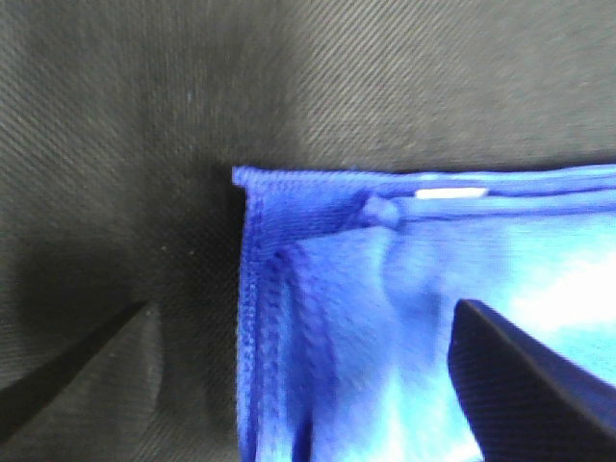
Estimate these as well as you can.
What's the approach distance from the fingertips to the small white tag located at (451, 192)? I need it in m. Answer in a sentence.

The remaining forward travel before the fingers are even with the small white tag located at (451, 192) is 0.040 m.

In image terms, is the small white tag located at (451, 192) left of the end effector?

No.

